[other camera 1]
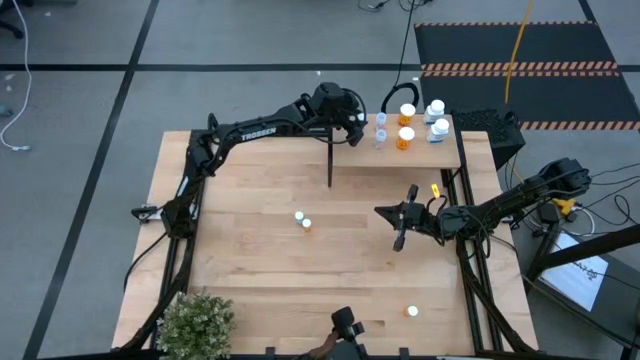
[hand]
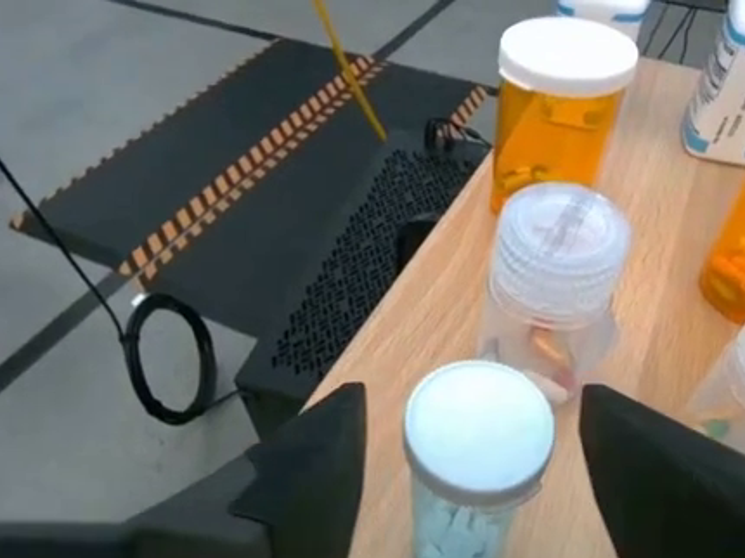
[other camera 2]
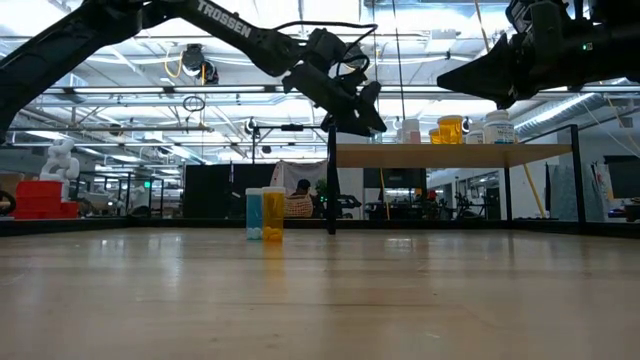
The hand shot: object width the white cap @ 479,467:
2.6 cm
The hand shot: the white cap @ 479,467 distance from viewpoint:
9.4 cm
